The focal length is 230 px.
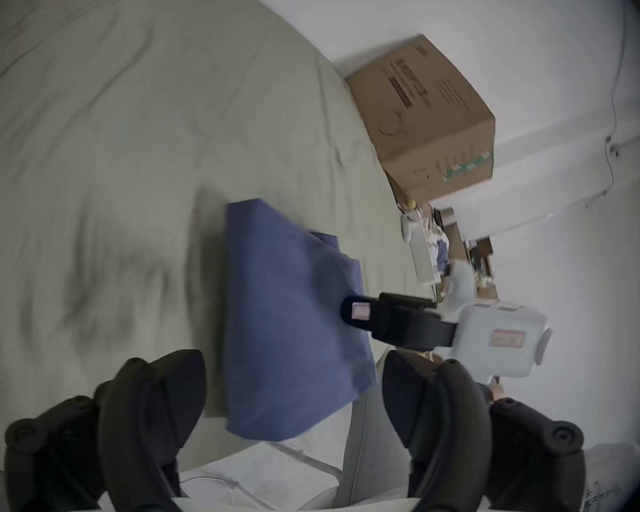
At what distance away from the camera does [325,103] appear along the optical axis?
0.528m

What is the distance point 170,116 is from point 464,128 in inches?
34.62

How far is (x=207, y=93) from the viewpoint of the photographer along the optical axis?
0.207m

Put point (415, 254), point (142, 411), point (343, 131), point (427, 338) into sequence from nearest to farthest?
point (142, 411)
point (427, 338)
point (343, 131)
point (415, 254)

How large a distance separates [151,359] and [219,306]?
7.0 cm

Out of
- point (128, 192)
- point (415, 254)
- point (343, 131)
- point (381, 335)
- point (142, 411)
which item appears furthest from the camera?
point (415, 254)

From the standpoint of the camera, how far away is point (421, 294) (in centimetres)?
80.2

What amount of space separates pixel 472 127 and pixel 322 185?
0.689m

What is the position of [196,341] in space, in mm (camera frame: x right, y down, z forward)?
(-89, 64, 146)

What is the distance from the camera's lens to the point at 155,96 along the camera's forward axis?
0.494 ft

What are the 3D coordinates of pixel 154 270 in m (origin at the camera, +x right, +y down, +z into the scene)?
(-0.114, 0.011, 0.133)

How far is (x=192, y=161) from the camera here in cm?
17.8

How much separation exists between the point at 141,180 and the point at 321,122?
423 mm

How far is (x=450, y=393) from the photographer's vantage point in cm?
5.9

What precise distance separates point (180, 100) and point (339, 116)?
516 mm

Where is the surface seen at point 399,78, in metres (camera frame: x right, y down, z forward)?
(0.375, -0.779, 0.800)

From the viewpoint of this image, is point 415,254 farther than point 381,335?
Yes

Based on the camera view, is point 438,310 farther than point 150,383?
Yes

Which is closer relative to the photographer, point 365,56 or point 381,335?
point 381,335

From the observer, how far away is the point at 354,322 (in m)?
0.240

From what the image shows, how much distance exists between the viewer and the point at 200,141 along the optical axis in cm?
19.0

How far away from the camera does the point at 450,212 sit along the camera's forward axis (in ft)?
8.562

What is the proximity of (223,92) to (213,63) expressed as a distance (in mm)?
65
